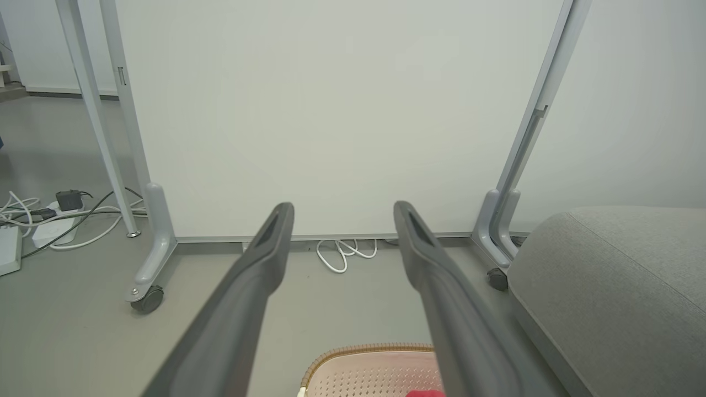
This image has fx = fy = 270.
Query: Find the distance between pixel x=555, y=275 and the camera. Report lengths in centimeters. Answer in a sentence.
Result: Pixel x=555, y=275 appears at a camera distance of 52.1 centimeters.
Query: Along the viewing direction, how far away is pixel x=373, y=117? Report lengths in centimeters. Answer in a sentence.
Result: Pixel x=373, y=117 appears at a camera distance of 67.0 centimeters.
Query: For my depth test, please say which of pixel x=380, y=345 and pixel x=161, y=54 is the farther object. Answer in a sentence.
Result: Checking pixel x=380, y=345 against pixel x=161, y=54, the farther from the camera turns out to be pixel x=161, y=54.
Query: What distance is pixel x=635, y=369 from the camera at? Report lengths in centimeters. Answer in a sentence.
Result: In this image, the depth of pixel x=635, y=369 is roughly 36.8 centimeters.
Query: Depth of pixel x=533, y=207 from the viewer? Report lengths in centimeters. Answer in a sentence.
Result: Pixel x=533, y=207 has a depth from the camera of 90.6 centimeters.
